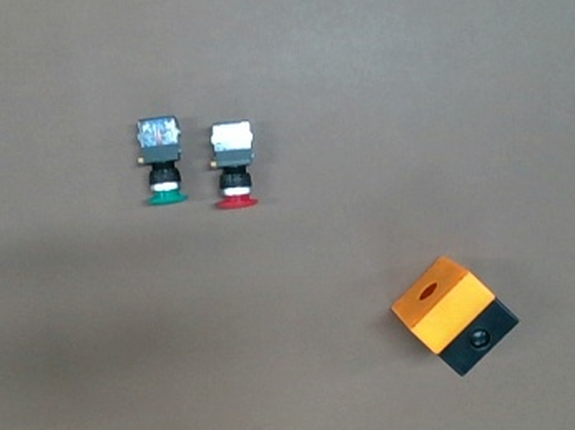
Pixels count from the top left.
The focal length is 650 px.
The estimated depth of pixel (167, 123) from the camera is 578 mm.
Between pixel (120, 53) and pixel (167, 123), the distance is 81 mm.
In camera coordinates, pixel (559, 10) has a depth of 615 mm.
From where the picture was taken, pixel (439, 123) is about 622 mm away.
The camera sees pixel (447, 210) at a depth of 635 mm.
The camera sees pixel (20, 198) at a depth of 598 mm.
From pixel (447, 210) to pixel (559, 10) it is 206 mm.
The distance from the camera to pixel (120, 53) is 587 mm.
